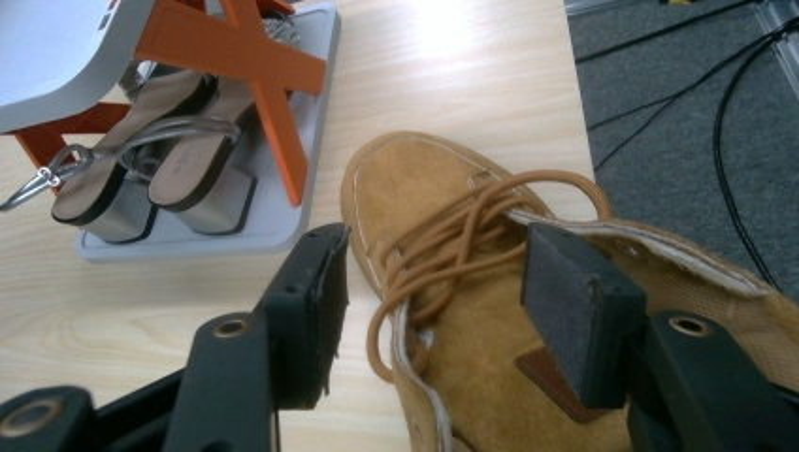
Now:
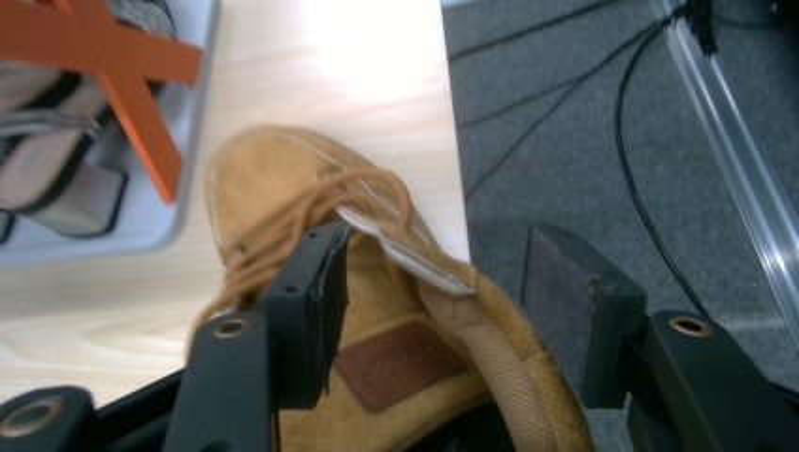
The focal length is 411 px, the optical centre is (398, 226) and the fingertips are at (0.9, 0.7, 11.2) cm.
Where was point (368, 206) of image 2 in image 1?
[541, 208]
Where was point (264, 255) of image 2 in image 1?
[424, 256]
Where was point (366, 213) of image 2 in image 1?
[542, 215]
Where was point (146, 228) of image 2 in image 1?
[273, 229]
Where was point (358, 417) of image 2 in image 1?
[569, 426]
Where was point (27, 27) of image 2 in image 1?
[207, 38]
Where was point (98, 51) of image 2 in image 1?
[255, 63]
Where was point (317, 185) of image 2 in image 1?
[475, 188]
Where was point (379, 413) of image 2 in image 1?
[589, 424]
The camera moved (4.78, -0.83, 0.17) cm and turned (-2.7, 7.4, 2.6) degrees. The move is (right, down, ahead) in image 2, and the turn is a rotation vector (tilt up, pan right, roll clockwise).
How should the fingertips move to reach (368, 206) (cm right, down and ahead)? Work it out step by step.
In image 1: (541, 208)
Lens distortion: small
Corrected for the turn = (541, 208) rotated by (2.7, -7.4, -2.6) degrees = (483, 184)
Parallax in x = 483 - 368 = 115 px
Pixels from centre = 483 - 398 = 85 px
Depth = (focal length × move right - pixels from centre × move ahead) / parallax = (411 × 4.78 - 85 × 0.17) / 115 = (1964.58 - 14.45) / 115 = 1950.13 / 115 = 17.0 cm
Right of the camera = (x - centre x) × depth / focal length = (368 - 398) × 17.0 / 411 = -1.2 cm
Down from the camera = (y - centre y) × depth / focal length = (206 - 226) × 17.0 / 411 = -0.8 cm
From the fingertips = (right, down, depth) - fingertips = (-1.2, -0.8, 17.0) - (0.9, 0.7, 11.2) = (-2.1, -1.5, 5.8) cm
If I closed now, would that point be between the fingertips? no
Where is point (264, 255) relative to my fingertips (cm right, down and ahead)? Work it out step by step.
In image 1: (424, 256)
Lens distortion: small
Corrected for the turn = (424, 256) rotated by (2.7, -7.4, -2.6) degrees = (372, 237)
Parallax in x = 372 - 264 = 108 px
Pixels from centre = 372 - 398 = -26 px
Depth = (focal length × move right - pixels from centre × move ahead) / parallax = (411 × 4.78 - (-26) × 0.17) / 108 = (1964.58 - (-4.42)) / 108 = 1969 / 108 = 18.2 cm
Right of the camera = (x - centre x) × depth / focal length = (264 - 398) × 18.2 / 411 = -5.9 cm
Down from the camera = (y - centre y) × depth / focal length = (255 - 226) × 18.2 / 411 = 1.3 cm
From the fingertips = (right, down, depth) - fingertips = (-5.9, 1.3, 18.2) - (0.9, 0.7, 11.2) = (-6.8, 0.6, 7.0) cm
If I closed now, would that point be between the fingertips? no
